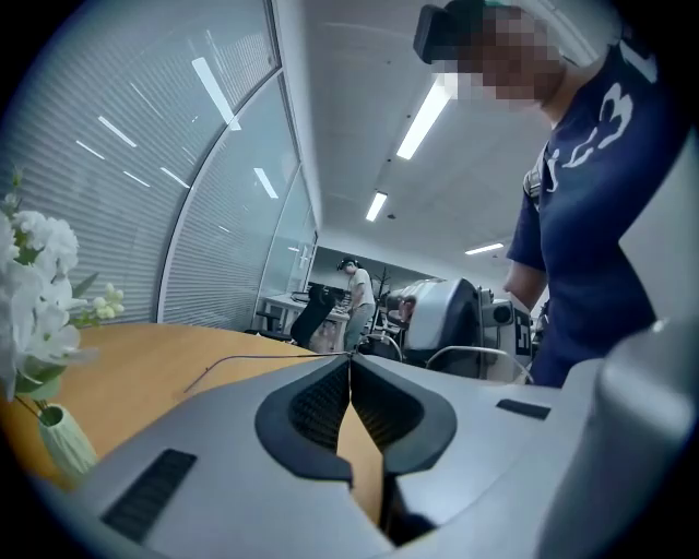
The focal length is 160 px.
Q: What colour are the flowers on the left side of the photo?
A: The flowers are white.
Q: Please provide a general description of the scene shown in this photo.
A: The photo shows an indoor workspace with long ceiling lights and a partition of glass panels along the left side. A person in a dark top stands close by on the right, and another person stands further back in the room. White flowers are at the left, beside a wooden-coloured surface, and the gripper is in the foreground.
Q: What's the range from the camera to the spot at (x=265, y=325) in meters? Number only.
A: 2.0
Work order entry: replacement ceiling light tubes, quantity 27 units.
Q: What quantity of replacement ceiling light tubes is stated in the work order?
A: The work order states a quantity of 27 units.
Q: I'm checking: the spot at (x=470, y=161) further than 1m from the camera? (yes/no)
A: yes
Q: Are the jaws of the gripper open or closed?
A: Closed, or very nearly so, at the tips.
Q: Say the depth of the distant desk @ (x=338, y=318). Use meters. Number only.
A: 1.9
